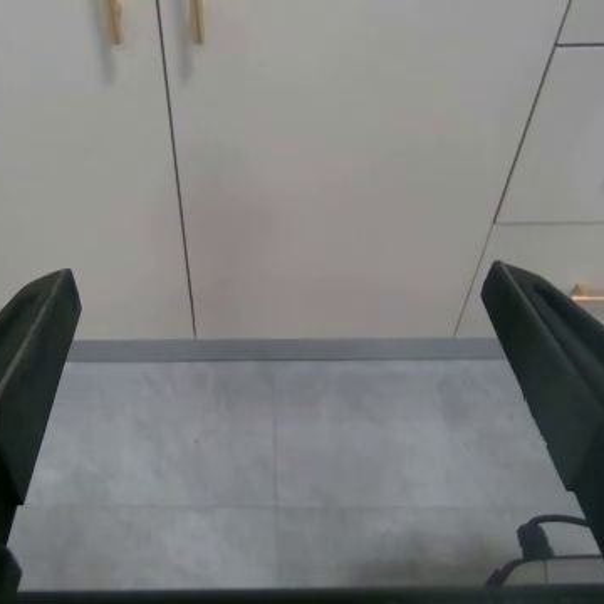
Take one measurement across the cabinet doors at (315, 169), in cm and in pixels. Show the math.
Actual size ≈ 41.7 cm
Endpoints: (178, 169), (510, 169)
Size in pixels = 510 - 178 = 332 px
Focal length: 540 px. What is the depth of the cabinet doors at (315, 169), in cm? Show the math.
Depth = focal length × actual size / size in pixels = 540 × 41.7 / 332 = 67.8 cm
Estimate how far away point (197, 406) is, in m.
0.95
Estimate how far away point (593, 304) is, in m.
0.84
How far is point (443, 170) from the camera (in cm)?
68.1
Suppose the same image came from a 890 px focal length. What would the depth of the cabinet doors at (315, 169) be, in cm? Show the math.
Depth = focal length × actual size / size in pixels = 890 × 41.7 / 332 = 111.8 cm
